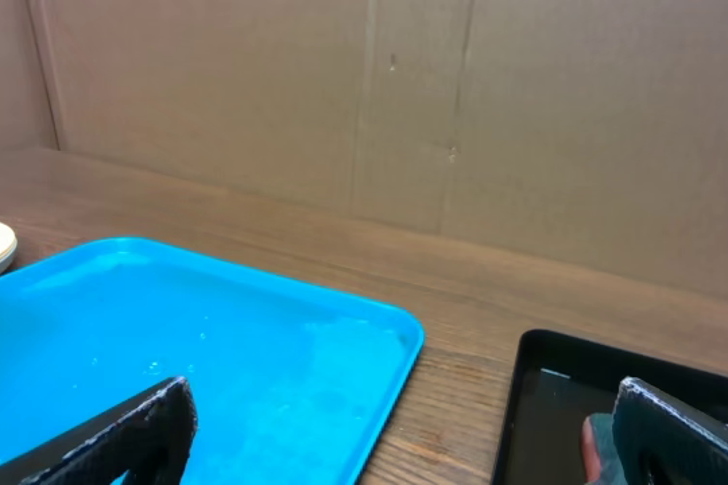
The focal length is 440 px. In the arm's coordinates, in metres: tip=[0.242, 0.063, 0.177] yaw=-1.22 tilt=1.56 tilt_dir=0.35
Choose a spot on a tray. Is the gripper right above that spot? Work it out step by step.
Tray: at (131, 311)
Spot straight below the gripper: below the picture
Offset right in the picture ≈ -0.244 m
Offset up in the picture ≈ 0.276 m
Picture right, in the arm's axes = (cos(yaw), sin(yaw)) = (cos(-1.22), sin(-1.22)) = (0.344, -0.939)
Picture up, in the arm's axes = (-sin(yaw), cos(yaw)) = (0.939, 0.344)
Move = offset right * picture right + offset up * picture up = -0.244 * (0.344, -0.939) + 0.276 * (0.939, 0.344) = (0.175, 0.324) m
Target = tip + move = (0.242, 0.063) + (0.175, 0.324) = (0.417, 0.387) m
Length of the move = sqrt(0.175^2 + 0.324^2) = 0.368 m
Lined up (within 0.02 m)? 0.368 >= 0.02, so no
